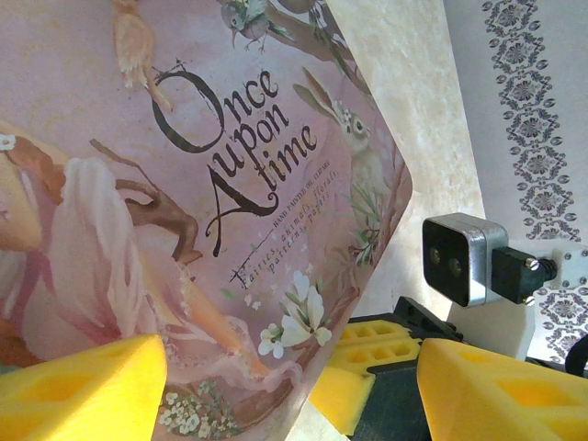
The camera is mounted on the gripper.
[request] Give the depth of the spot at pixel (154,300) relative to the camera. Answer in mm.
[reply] 102 millimetres
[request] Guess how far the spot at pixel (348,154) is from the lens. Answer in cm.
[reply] 17 centimetres
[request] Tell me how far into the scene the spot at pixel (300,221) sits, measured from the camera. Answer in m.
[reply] 0.15 metres
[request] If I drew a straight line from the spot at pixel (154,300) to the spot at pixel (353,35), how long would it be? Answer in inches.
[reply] 14 inches
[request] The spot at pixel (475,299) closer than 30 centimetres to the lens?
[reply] Yes
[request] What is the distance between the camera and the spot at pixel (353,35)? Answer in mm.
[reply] 356 millimetres
